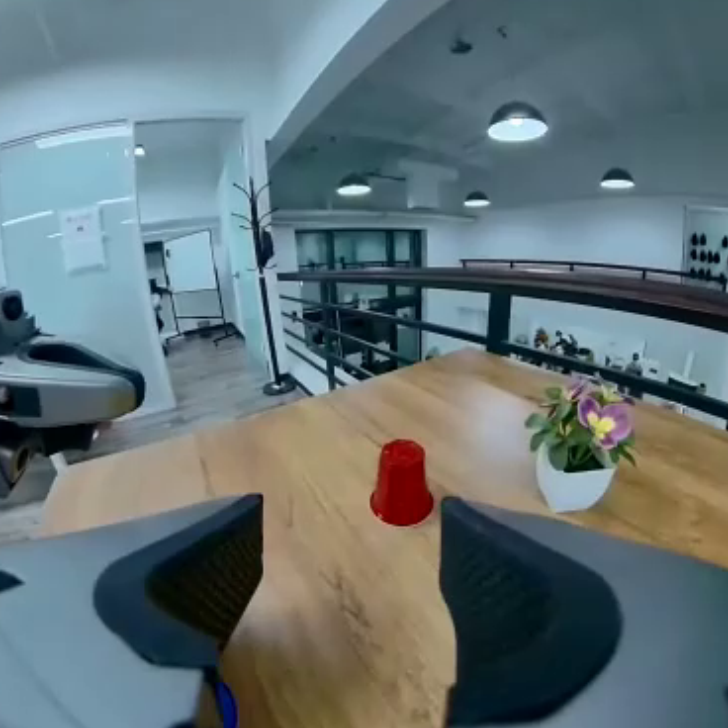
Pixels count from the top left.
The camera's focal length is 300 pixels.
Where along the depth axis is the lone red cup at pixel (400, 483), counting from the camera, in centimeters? The camera is 28.8 cm from the lone red cup at pixel (400, 483).
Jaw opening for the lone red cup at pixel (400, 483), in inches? Maybe 2.1 in.
